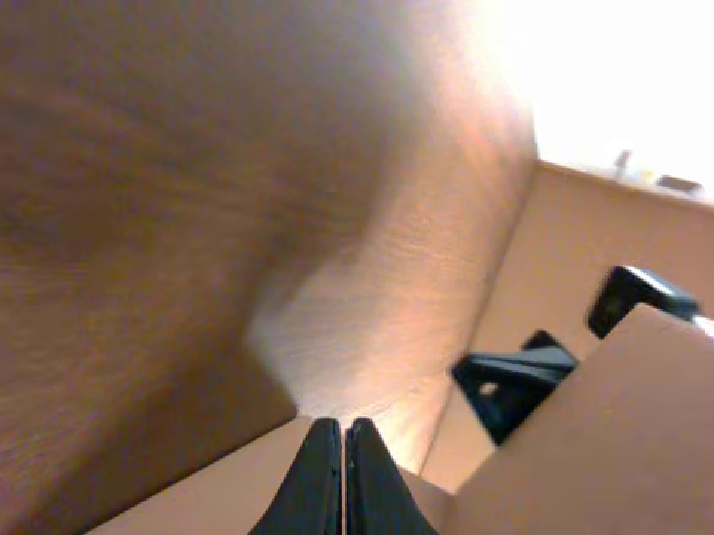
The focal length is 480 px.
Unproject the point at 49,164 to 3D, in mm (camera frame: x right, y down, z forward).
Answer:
(-70, -23, 108)

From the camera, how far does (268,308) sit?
0.21 metres

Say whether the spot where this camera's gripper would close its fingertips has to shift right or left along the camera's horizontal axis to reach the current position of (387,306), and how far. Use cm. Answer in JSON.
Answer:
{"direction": "right", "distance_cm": 2.5}

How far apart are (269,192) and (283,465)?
0.430ft

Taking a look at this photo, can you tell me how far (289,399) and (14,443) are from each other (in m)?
0.15

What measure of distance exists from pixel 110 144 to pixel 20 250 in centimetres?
3.3

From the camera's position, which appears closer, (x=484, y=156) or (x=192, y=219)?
(x=192, y=219)

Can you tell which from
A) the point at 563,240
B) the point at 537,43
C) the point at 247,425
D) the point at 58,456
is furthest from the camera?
the point at 563,240

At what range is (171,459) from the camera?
18.8 cm

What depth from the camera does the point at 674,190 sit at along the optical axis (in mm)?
870

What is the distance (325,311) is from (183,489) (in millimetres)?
112

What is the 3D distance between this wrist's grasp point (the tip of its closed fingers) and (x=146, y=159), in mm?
91

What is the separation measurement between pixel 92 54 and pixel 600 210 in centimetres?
97.6

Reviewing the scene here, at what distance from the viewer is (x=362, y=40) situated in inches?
8.12

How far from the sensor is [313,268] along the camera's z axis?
9.35 inches

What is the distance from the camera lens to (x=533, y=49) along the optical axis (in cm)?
51.8

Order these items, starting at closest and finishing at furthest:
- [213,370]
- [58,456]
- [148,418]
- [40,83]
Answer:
1. [40,83]
2. [58,456]
3. [148,418]
4. [213,370]

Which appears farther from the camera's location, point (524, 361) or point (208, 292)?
point (524, 361)

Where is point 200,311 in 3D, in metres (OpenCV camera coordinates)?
(-0.057, 0.016, 0.173)

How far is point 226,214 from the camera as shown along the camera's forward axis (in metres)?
0.17

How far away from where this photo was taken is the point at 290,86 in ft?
0.57

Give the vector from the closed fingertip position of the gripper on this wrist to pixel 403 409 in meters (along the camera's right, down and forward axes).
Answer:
(0.056, 0.130, 0.463)

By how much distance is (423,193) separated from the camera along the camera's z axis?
13.69 inches

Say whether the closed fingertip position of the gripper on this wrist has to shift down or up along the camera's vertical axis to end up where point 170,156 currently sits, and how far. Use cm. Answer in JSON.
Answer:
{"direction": "up", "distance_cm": 6.6}

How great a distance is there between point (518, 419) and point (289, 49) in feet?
0.67

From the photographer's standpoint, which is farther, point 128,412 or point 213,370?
point 213,370

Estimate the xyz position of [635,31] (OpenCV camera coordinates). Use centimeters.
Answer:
(25.2, -21.3, 43.7)
